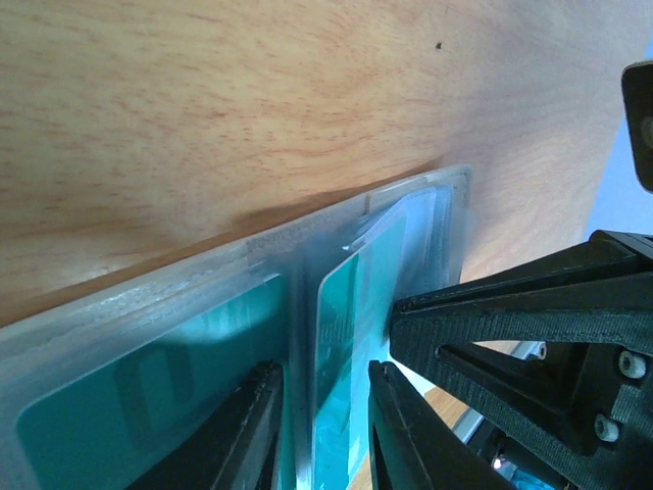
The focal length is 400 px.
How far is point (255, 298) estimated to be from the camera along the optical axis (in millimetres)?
89

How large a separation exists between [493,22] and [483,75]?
0.02 metres

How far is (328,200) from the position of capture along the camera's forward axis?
10.2cm

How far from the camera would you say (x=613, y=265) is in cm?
12.3

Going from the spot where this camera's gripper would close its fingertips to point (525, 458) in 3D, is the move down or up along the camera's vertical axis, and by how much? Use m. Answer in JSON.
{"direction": "down", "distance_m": 0.161}

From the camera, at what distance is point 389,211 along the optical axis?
0.12 meters

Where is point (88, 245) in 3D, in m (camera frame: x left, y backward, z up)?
(0.036, -0.061, -0.001)

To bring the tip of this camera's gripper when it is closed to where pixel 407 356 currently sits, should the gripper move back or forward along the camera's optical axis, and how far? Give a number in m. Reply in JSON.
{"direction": "forward", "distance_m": 0.035}

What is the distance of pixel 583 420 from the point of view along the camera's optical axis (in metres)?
0.12

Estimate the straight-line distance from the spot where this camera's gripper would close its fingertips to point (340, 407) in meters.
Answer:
0.02

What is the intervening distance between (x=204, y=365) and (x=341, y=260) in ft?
0.13

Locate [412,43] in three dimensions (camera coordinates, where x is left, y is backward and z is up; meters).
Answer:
(-0.025, -0.110, 0.055)

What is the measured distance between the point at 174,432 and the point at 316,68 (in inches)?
3.22

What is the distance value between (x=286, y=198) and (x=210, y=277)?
0.02 metres

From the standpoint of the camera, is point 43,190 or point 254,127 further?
point 254,127

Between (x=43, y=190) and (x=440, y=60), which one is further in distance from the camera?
(x=440, y=60)

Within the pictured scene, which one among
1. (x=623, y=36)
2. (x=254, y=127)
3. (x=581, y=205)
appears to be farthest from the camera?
(x=581, y=205)

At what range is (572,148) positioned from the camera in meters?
0.32

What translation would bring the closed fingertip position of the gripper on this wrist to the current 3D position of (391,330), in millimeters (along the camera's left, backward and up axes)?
(-22, -36, 5)

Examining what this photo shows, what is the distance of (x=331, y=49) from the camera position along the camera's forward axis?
88 mm

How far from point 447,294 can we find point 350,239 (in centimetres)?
4.7

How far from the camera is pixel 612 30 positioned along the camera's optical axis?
0.30 meters

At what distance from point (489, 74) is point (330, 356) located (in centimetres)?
12.3

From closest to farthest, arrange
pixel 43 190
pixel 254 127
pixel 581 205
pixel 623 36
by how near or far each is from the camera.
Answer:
1. pixel 43 190
2. pixel 254 127
3. pixel 623 36
4. pixel 581 205

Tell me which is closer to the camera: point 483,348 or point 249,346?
point 249,346

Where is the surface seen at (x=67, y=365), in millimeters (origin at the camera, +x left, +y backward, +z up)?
(41, -64, -20)

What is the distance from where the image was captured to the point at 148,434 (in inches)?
3.03
